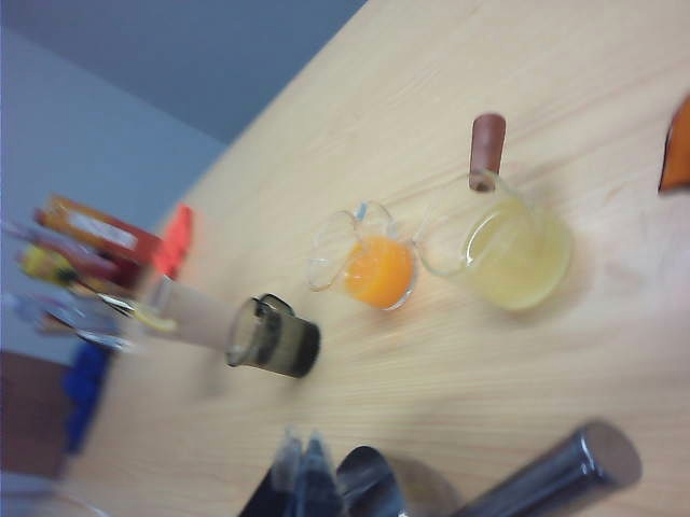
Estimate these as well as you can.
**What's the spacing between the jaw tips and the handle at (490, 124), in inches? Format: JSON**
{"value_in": 9}

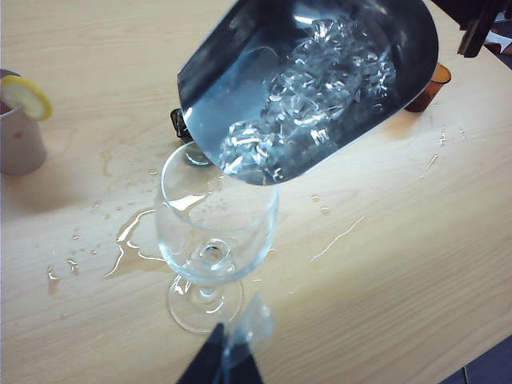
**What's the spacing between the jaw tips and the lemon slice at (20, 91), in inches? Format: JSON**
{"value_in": 13}

